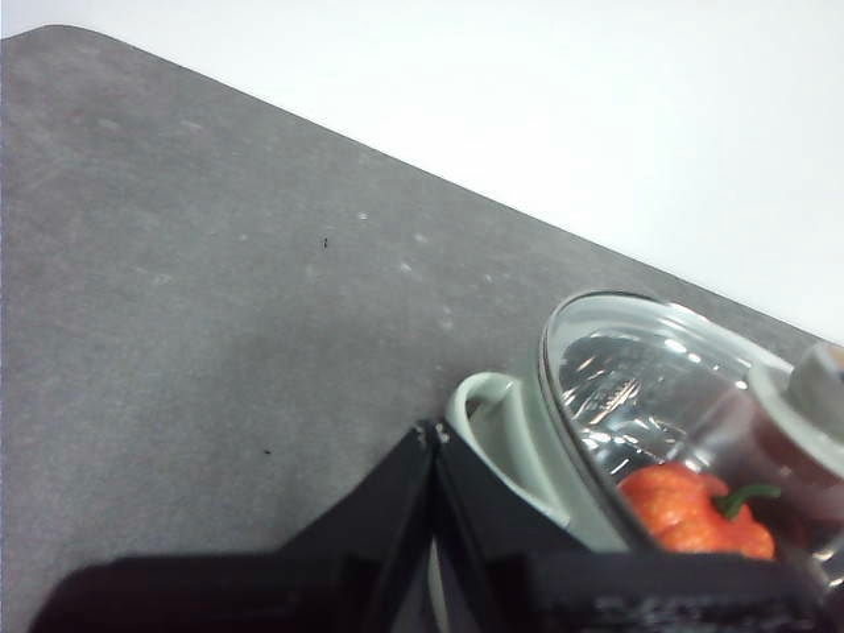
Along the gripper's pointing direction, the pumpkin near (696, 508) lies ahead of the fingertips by 5in.
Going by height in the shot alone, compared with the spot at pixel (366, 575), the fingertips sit higher.
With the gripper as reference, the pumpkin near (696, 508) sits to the right.
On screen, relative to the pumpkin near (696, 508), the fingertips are higher.
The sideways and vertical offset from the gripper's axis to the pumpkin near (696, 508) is 5in right and 4in down.
